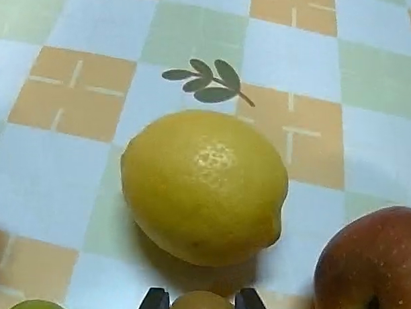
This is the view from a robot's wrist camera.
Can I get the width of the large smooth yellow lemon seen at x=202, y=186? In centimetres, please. roughly 5.9 centimetres
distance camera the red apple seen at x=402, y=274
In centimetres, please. roughly 14.4 centimetres
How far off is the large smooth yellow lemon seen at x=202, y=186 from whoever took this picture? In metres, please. roughly 0.164 metres
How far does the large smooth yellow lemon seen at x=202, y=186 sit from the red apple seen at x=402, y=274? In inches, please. roughly 2.8 inches
